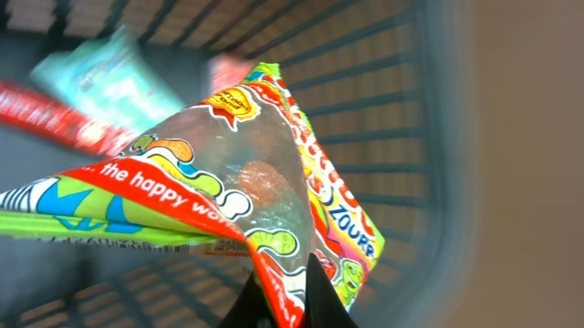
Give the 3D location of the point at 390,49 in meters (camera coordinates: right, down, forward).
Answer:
(0.093, -0.111, 0.284)

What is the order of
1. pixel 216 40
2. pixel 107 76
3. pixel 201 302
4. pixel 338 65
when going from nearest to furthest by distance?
1. pixel 201 302
2. pixel 107 76
3. pixel 338 65
4. pixel 216 40

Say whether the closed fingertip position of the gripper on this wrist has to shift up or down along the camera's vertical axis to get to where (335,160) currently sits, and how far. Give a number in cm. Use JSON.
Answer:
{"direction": "up", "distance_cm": 3.8}

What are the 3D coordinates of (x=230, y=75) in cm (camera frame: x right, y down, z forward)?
(-7.4, -10.6, 34.9)

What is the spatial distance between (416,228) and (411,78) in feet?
0.476

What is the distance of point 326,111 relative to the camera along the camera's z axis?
1.119 feet

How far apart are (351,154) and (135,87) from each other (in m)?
0.229

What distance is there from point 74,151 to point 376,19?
309 millimetres

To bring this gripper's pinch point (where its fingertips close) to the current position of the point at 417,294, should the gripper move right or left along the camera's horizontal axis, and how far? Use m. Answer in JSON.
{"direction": "right", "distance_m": 0.110}

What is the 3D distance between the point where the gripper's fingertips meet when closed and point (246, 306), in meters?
0.034

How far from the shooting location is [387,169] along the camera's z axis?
30.6 cm

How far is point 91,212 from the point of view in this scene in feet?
0.241

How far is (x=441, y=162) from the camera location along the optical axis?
11.21 inches

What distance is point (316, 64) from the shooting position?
1.103ft

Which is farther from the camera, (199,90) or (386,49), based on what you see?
(199,90)

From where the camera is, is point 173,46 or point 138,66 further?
point 173,46

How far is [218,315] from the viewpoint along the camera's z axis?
0.741ft

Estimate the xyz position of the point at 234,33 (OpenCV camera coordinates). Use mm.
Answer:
(-67, -151, 339)

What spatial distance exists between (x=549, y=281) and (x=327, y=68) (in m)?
0.426

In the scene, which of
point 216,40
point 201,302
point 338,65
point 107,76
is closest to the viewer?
point 201,302

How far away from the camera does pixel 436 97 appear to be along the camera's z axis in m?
0.274

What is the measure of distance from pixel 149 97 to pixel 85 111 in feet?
0.180

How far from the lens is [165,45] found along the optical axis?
323 millimetres

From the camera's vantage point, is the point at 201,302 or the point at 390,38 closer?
the point at 201,302

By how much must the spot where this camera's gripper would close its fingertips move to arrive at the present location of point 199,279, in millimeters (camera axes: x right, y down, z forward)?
(-85, 72, 175)

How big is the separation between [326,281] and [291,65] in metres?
0.321

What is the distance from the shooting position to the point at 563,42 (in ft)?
1.141
